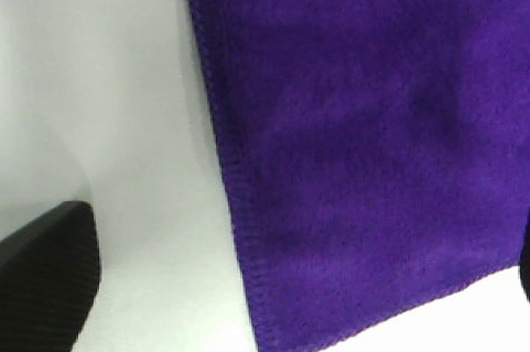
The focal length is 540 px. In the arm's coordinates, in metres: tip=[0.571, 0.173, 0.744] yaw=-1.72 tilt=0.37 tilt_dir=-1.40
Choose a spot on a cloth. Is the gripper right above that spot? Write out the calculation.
Cloth: at (430, 39)
Where the gripper would land: (280, 202)
Gap right in the image: about 0.042 m
Gap up in the image: about 0.042 m
Image right, in the arm's axes = (cos(yaw), sin(yaw)) = (cos(-1.72), sin(-1.72)) = (-0.149, -0.989)
Image up, in the arm's axes = (-sin(yaw), cos(yaw)) = (0.989, -0.149)
Move = gap right * image right + gap up * image up = 0.042 * (-0.149, -0.989) + 0.042 * (0.989, -0.149) = (0.035, -0.048) m
Target = tip + move = (0.571, 0.173) + (0.035, -0.048) = (0.606, 0.125) m
Length of the move = sqrt(0.035^2 + (-0.048)^2) = 0.059 m
Lined up (within 0.02 m)? 0.059 >= 0.02, so no
